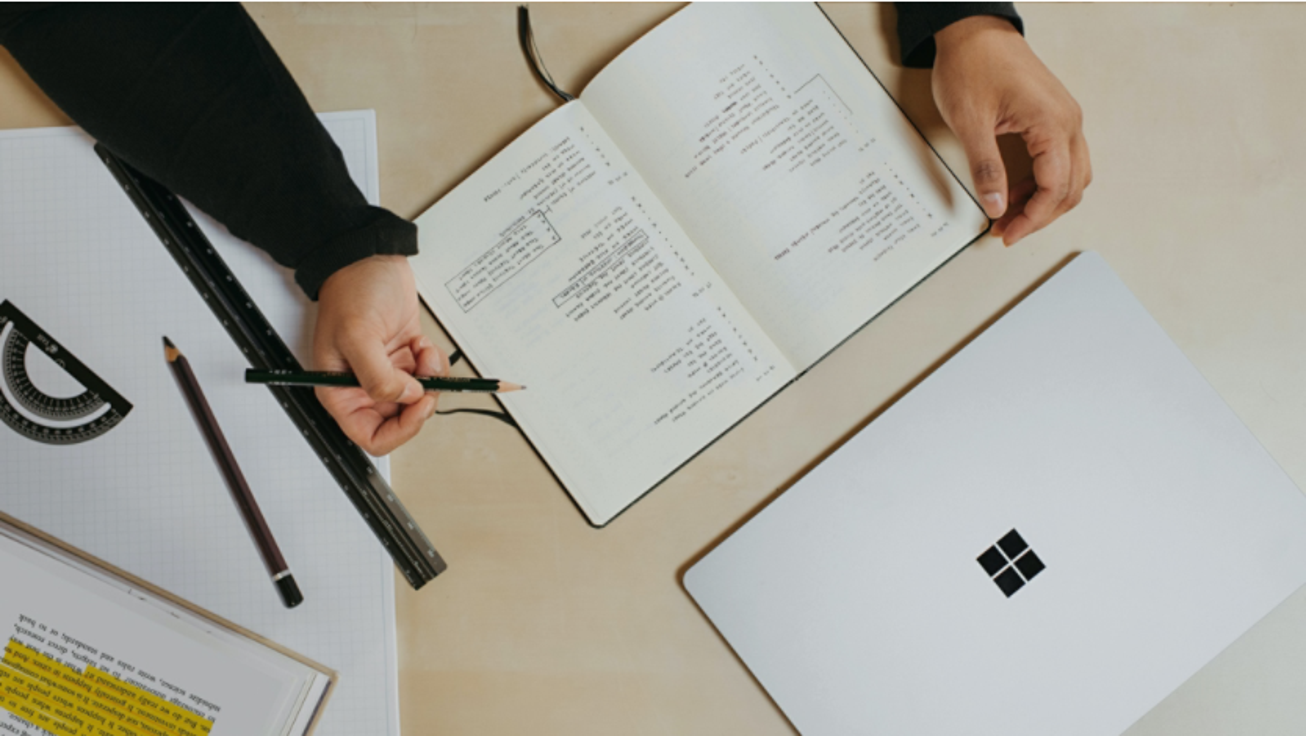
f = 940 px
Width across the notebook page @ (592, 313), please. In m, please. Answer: 0.140 m.
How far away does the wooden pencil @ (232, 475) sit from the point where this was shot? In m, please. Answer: 0.538 m.
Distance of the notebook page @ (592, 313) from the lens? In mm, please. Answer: 548 mm.
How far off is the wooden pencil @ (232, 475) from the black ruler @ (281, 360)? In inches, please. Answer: 2.8 in.
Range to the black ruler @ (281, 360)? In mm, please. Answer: 548 mm.
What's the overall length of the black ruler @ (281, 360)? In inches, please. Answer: 12.4 in.
